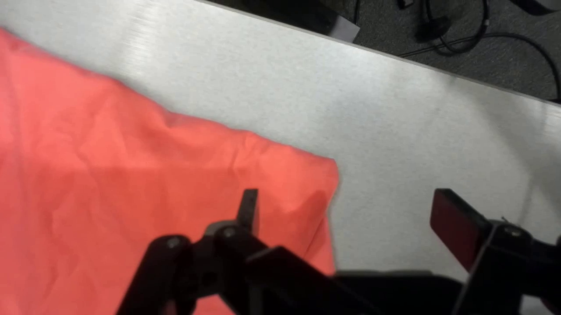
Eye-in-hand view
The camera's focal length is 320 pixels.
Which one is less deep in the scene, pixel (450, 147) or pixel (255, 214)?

pixel (255, 214)

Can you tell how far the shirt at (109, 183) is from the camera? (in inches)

10.8

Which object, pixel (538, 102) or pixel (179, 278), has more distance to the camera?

pixel (538, 102)

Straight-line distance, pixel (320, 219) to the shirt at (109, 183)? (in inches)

7.3

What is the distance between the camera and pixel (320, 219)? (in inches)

11.2

